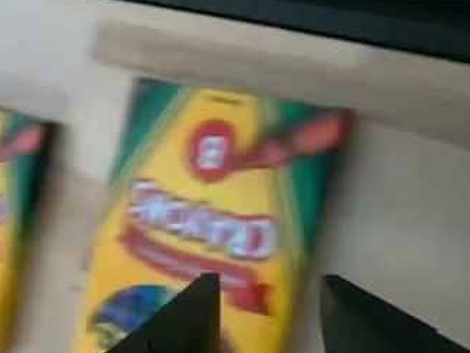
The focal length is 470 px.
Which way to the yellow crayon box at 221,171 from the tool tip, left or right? left
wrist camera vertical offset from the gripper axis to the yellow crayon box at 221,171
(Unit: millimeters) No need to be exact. up by 21 millimetres
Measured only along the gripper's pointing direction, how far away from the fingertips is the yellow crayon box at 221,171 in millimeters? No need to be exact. 32 millimetres
